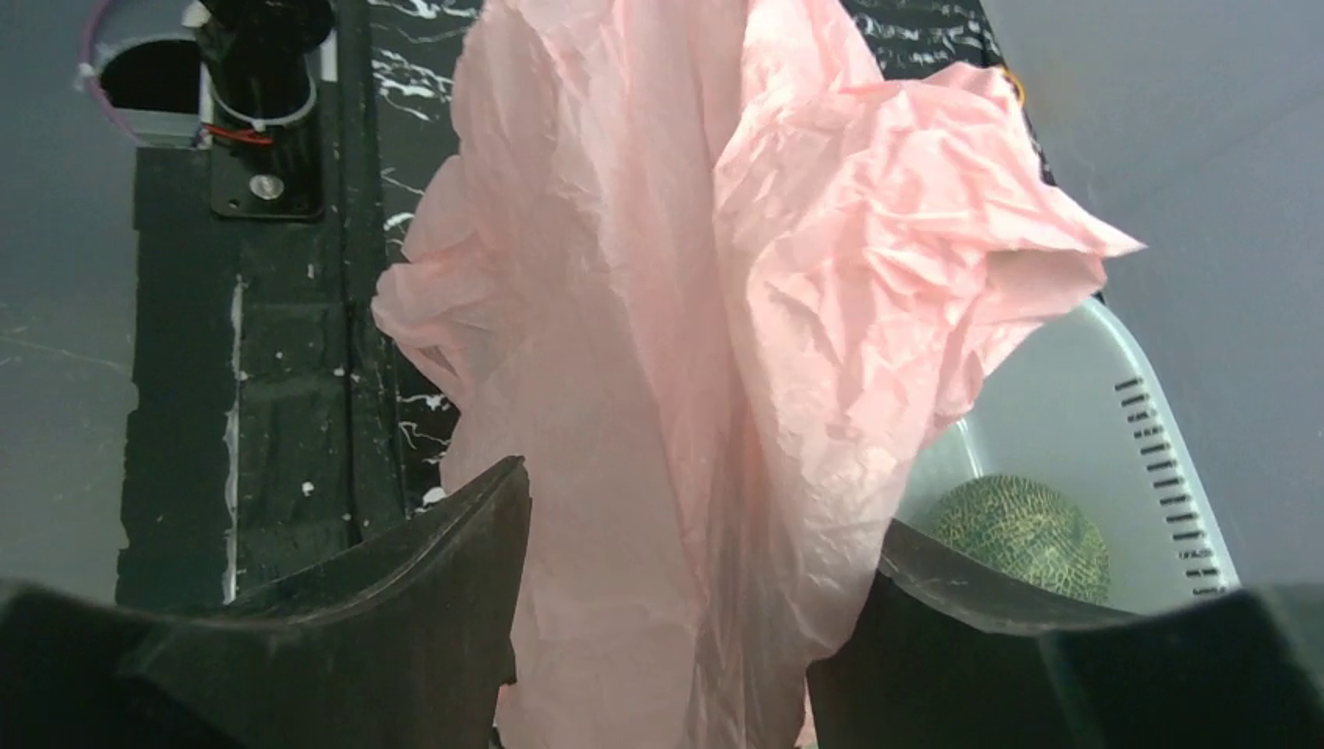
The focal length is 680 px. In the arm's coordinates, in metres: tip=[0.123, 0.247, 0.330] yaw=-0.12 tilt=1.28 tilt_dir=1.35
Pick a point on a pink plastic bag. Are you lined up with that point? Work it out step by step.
Pink plastic bag: pixel (775, 308)
Spot straight below the gripper: (654, 468)
Error right in the picture ≈ -0.006 m (as if seen from straight overhead; perspective puts the point's pixel right of the landing spot)
Error up in the picture ≈ 0.002 m
Picture right, in the arm's axes = (cos(yaw), sin(yaw)) = (cos(-0.12), sin(-0.12)) = (0.993, -0.120)
Picture up, in the arm's axes = (-sin(yaw), cos(yaw)) = (0.120, 0.993)
Move = error right × picture right + error up × picture up = -0.006 × (0.993, -0.120) + 0.002 × (0.120, 0.993) = (-0.006, 0.003) m
New position = tip + move = (0.123, 0.247) + (-0.006, 0.003) = (0.117, 0.250) m
Length of the move = √((-0.006)² + 0.003²) = 0.007 m
Lined up (within 0.02 m)? 0.007 < 0.02, so yes
